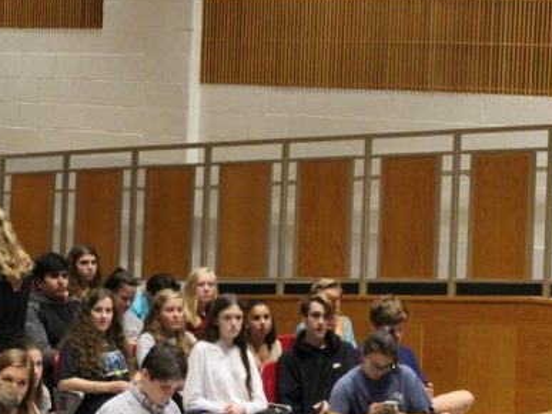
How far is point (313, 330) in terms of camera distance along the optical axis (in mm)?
8358

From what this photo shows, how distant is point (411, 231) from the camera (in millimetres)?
10226

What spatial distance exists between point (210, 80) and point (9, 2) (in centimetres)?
234

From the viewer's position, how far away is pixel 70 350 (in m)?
8.05

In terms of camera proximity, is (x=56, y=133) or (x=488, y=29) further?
(x=56, y=133)

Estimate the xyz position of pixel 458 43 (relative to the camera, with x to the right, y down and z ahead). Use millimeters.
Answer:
(1298, -1160, 11427)

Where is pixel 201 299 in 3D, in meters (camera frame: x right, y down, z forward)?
(-0.42, 0.53, 9.13)

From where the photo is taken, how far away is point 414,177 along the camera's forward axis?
10.2 meters

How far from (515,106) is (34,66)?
448 centimetres

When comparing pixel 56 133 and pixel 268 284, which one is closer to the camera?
pixel 268 284

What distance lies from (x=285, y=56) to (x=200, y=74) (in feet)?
2.54

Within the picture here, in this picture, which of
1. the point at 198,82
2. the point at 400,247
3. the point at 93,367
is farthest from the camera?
the point at 198,82

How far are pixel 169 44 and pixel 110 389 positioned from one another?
525 centimetres

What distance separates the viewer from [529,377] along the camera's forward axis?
9463 millimetres

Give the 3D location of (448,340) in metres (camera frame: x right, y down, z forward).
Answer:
(1.06, 0.82, 9.83)

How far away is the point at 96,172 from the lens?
11820 millimetres

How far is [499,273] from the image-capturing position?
32.4 feet

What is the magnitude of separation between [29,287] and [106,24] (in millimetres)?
5046

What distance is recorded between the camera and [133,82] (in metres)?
12.9

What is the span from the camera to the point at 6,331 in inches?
325

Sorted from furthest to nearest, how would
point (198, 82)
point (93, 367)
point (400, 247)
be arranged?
point (198, 82) > point (400, 247) > point (93, 367)

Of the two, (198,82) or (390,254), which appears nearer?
(390,254)

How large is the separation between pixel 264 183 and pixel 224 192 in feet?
1.20
